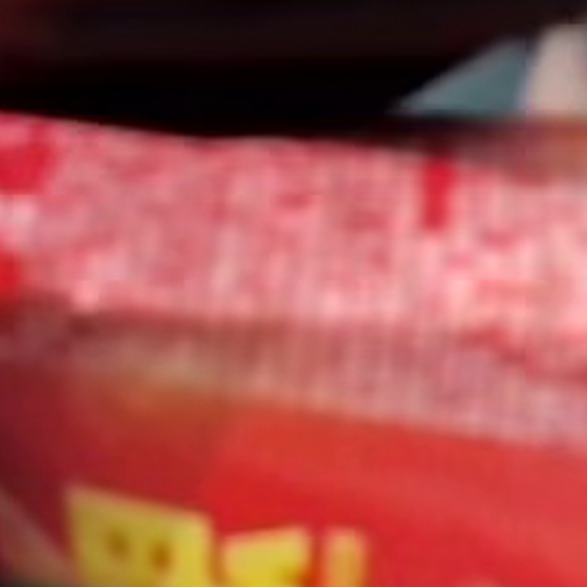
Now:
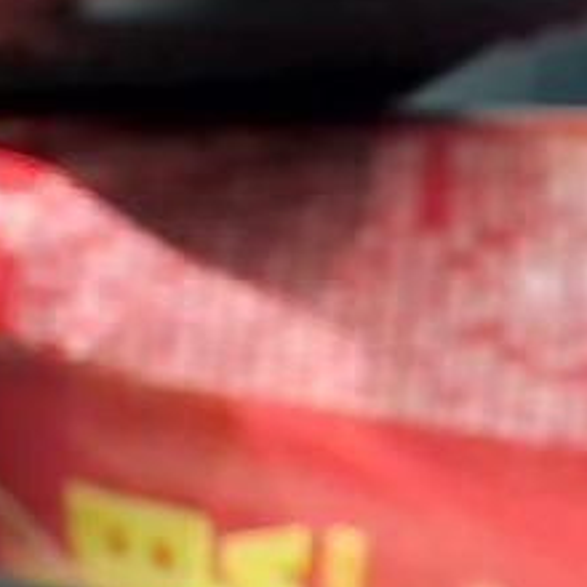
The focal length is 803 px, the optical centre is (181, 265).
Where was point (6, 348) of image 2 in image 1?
moved
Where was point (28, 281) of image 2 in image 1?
moved
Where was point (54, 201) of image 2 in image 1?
moved
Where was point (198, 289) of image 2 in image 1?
moved
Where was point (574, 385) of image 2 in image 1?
moved
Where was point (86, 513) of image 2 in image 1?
moved
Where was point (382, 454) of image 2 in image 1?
moved
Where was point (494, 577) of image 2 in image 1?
moved
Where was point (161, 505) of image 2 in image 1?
moved
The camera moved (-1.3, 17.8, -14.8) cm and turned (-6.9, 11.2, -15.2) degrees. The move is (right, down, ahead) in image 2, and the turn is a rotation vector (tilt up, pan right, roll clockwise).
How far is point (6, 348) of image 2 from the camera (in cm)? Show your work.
Same point in image 1: it moved, so can't triangulate
Estimated depth ≈ 7.6 cm
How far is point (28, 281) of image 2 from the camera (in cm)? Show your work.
Same point in image 1: it moved, so can't triangulate
Estimated depth ≈ 7.8 cm
